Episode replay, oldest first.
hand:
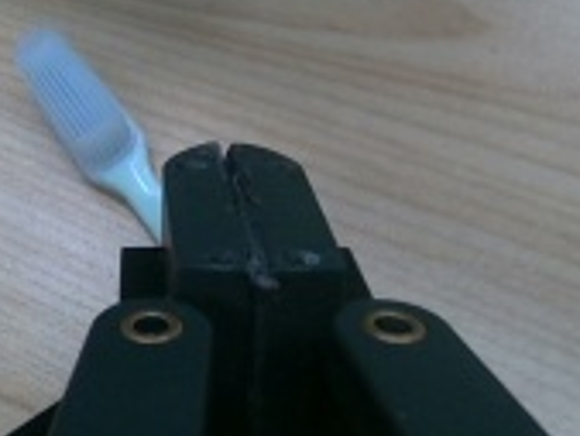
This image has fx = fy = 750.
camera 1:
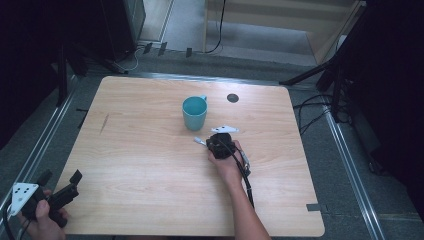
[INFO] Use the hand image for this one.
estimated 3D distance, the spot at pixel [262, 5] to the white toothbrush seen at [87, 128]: 1.7 inches
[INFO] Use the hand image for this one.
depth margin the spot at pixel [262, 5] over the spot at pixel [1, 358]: 1.1 inches
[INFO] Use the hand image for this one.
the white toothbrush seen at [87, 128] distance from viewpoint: 5.0 inches
